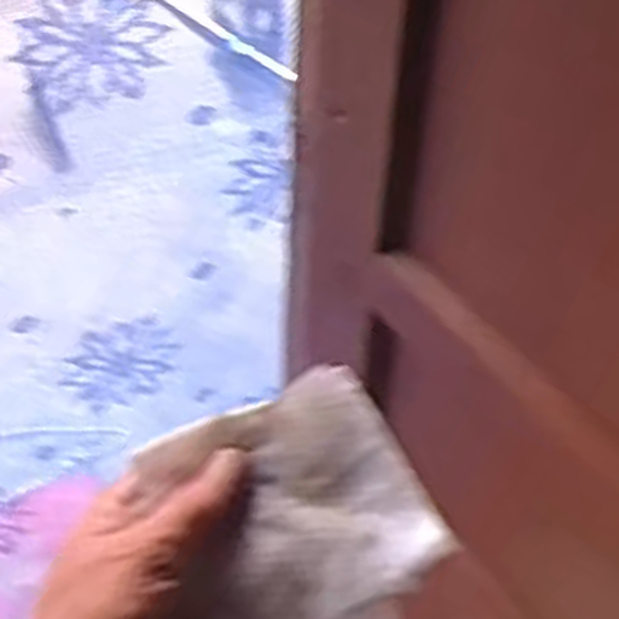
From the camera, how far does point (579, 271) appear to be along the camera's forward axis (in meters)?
0.446

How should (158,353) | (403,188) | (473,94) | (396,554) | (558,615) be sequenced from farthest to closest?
(158,353)
(558,615)
(403,188)
(473,94)
(396,554)

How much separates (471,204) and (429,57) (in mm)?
71

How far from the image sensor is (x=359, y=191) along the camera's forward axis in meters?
0.547

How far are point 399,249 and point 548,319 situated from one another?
0.100 m

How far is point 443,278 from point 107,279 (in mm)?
231

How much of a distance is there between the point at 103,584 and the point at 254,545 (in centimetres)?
5.4

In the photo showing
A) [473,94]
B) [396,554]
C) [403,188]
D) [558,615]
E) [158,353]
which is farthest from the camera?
[158,353]

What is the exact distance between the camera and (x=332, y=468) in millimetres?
388

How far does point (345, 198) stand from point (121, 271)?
0.559 feet

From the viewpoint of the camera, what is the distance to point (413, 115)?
1.615ft

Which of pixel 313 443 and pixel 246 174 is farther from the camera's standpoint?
pixel 246 174

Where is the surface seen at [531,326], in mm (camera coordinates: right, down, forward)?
(100, 6, 487)

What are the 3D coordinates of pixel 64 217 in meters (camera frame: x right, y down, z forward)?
(-0.144, -0.055, 0.613)

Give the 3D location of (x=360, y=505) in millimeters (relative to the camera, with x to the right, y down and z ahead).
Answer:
(18, 68, 386)

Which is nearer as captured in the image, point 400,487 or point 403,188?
point 400,487

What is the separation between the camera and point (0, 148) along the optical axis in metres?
0.553

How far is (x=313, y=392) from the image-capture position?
38.9cm

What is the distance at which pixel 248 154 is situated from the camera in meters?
0.652

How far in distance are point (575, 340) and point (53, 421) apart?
15.10 inches

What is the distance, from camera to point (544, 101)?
0.423 metres

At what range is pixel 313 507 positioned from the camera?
0.386 metres
